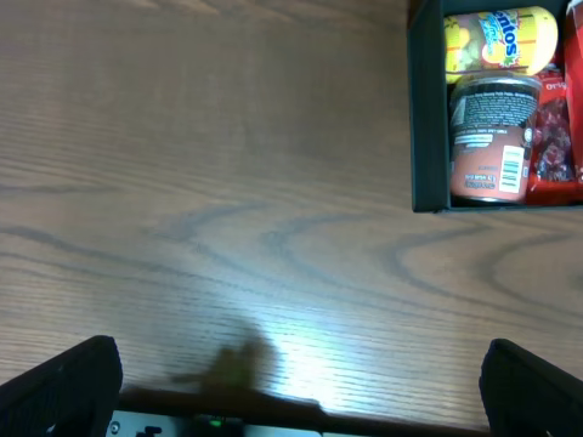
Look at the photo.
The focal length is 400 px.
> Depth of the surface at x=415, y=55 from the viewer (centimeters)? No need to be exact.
~36 cm
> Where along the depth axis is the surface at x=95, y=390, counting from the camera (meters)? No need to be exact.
~0.09 m
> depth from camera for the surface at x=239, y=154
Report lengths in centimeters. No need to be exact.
~39 cm
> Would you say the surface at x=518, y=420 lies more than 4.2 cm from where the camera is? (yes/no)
Yes
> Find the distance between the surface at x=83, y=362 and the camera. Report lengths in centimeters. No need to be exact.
~8 cm
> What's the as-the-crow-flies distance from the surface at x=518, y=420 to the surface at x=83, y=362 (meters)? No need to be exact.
~0.09 m
